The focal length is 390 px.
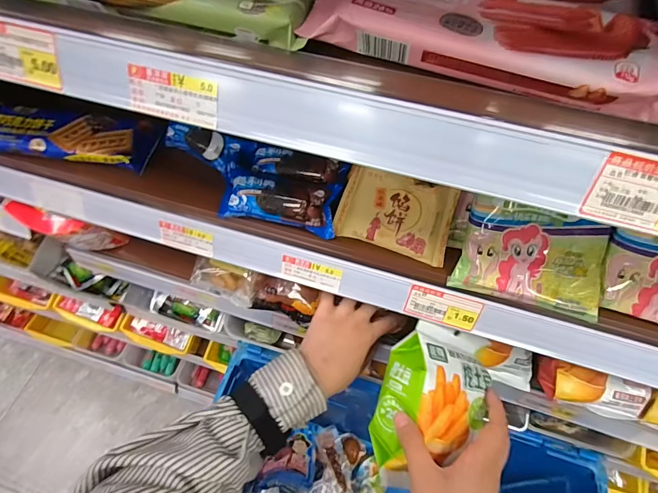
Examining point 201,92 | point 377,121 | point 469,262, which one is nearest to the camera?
point 201,92

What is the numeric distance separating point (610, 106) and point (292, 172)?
271 mm

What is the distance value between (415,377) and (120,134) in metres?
0.409

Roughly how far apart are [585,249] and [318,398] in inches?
11.28

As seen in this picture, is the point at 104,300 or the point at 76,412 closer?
the point at 104,300

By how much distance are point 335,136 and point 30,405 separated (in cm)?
145.5

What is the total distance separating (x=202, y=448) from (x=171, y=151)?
0.325 metres

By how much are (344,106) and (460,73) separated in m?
0.080

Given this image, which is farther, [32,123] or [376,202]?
[32,123]

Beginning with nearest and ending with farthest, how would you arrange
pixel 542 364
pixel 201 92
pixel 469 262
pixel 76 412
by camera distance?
pixel 201 92
pixel 469 262
pixel 542 364
pixel 76 412

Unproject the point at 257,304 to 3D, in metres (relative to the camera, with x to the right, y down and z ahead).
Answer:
(-0.095, 0.077, 0.524)

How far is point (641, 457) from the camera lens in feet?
1.966

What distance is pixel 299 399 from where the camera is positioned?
1.243 ft

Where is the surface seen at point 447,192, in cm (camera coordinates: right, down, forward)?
(11.5, -5.3, 38.3)

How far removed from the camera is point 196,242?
0.429 metres

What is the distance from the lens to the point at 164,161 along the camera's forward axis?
1.527 ft

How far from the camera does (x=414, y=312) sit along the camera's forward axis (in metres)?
0.405

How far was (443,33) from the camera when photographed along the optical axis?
21.7 centimetres

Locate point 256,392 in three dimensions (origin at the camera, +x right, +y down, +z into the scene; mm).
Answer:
(-70, 140, 381)

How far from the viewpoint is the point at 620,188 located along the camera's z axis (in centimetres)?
21.9

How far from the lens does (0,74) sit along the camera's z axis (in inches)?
10.75

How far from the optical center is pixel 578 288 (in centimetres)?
36.8

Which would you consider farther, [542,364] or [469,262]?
[542,364]
